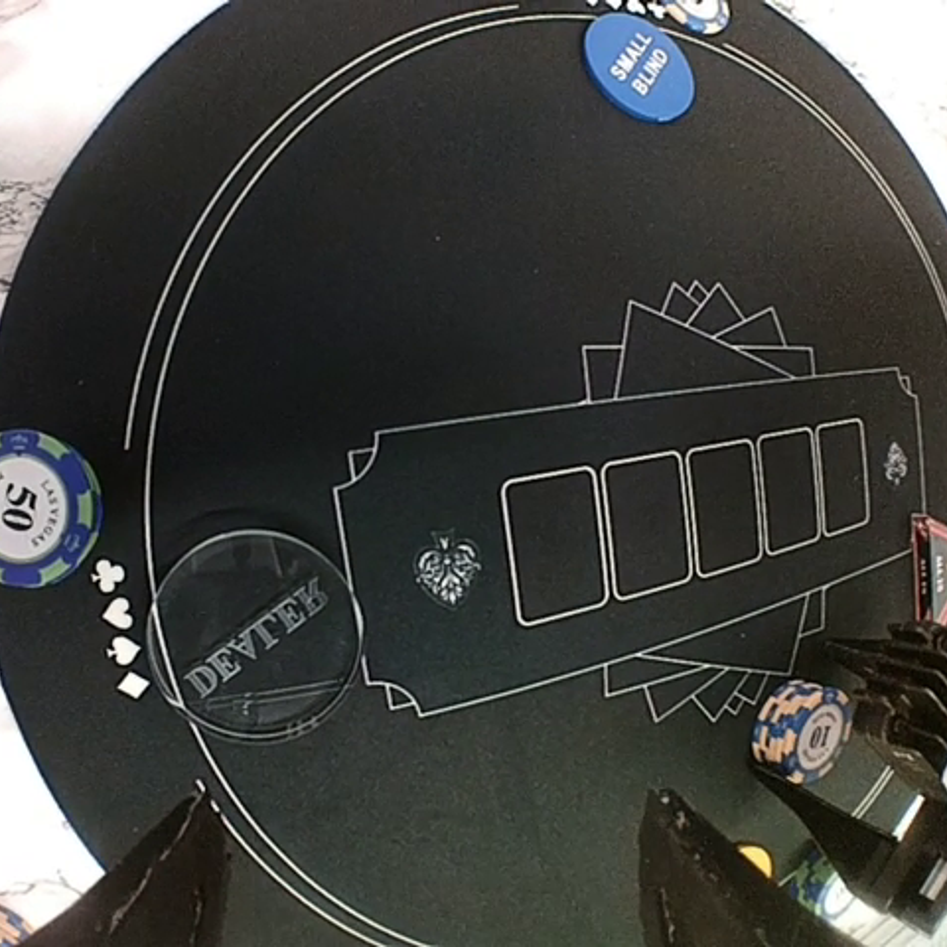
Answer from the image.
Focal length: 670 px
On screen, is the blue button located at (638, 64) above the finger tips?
Yes.
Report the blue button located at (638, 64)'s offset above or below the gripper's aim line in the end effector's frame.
The gripper should go 14.5 cm up.
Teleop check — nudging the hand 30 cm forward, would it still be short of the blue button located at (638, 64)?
No
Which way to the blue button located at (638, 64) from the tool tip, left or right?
Right, as far as I can tell.
